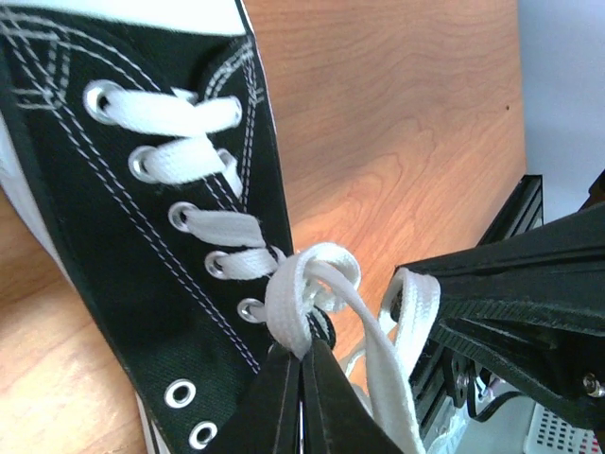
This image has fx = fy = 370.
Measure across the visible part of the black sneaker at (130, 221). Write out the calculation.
Actual size: about 8.1 cm
Edges: (36, 236), (283, 198)
Size in the image = sqrt((283 - 36)^2 + (236 - 198)^2) = 250 px
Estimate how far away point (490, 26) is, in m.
0.39
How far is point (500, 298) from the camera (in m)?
0.10
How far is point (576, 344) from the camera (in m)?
0.12
